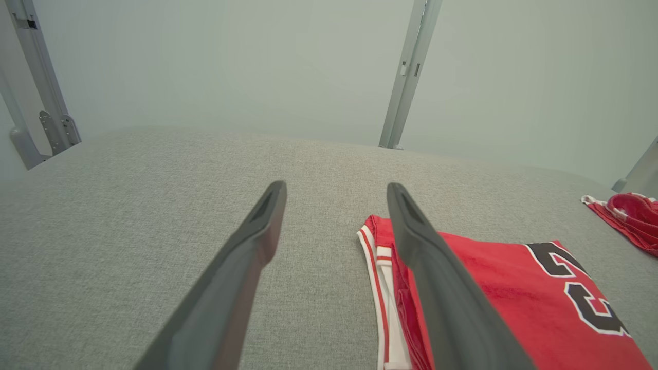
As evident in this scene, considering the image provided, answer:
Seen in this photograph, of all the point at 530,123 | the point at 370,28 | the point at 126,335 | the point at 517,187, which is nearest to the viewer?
the point at 126,335

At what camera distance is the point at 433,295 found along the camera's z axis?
6.7 centimetres

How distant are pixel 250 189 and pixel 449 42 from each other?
0.691m

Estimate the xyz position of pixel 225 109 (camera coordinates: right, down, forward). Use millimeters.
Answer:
(-304, -205, 743)

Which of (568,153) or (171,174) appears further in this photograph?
(568,153)

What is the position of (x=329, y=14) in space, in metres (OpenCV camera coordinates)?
(0.003, -0.416, 0.628)

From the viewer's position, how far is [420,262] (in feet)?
0.246

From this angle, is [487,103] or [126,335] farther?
[487,103]

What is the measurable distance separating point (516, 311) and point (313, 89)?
67.6 cm

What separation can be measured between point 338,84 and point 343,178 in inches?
18.00

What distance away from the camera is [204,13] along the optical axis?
2.003 feet

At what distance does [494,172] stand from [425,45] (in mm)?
424

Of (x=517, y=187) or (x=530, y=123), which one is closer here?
(x=517, y=187)

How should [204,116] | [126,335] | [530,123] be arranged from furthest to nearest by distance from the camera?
[530,123] → [204,116] → [126,335]

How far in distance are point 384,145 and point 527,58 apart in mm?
483

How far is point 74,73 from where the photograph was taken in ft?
2.162

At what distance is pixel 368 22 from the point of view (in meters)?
0.643

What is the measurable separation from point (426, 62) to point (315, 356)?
762 millimetres

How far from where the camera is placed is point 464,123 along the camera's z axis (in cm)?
80.9

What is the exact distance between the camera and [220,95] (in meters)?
0.722

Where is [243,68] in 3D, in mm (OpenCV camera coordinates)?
(-232, -303, 687)

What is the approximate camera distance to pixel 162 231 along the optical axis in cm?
23.8

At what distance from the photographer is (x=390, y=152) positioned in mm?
470
